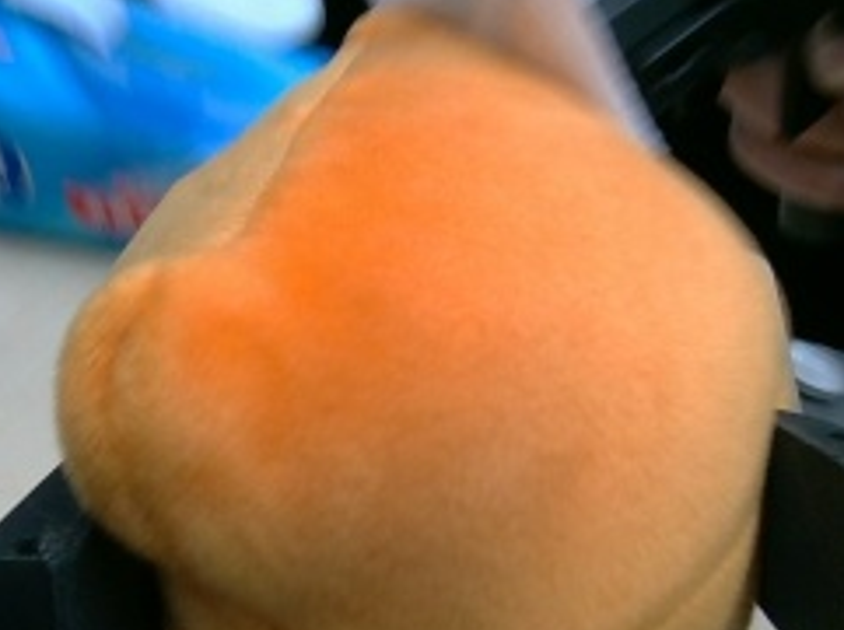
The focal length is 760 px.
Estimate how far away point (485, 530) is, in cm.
6.7
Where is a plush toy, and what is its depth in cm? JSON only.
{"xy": [429, 372], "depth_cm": 6.8}
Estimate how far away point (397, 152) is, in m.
0.077
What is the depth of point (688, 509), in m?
0.074
